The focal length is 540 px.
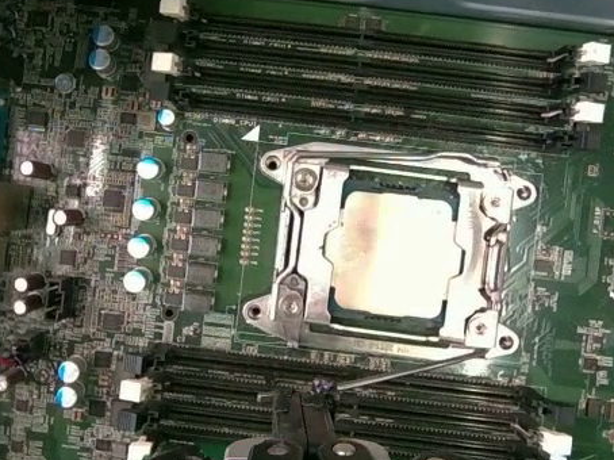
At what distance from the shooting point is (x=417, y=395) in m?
0.21

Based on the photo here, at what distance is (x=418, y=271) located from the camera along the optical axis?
0.652ft

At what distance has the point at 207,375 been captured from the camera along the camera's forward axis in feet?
0.67

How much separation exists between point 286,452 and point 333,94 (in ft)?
0.44

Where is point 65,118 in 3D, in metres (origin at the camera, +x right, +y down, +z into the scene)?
(-0.092, -0.043, 0.197)

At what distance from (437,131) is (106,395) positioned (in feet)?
0.53

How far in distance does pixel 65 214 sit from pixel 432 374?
148 mm

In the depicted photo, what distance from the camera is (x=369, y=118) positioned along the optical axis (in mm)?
201

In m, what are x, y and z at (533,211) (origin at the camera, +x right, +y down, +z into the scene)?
(0.085, -0.007, 0.209)

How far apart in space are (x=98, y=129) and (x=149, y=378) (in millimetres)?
95

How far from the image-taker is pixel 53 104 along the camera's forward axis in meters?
0.20

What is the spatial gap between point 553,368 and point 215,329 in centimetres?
12.9

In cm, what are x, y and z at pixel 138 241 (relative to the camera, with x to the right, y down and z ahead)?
(-6.2, 0.4, 19.2)

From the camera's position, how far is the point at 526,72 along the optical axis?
20.4cm

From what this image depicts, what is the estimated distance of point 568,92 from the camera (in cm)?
19.7

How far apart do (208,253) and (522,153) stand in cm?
12.4

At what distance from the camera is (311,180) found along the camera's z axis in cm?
19.7

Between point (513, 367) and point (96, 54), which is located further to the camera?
point (513, 367)

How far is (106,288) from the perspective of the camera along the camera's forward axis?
0.659 ft
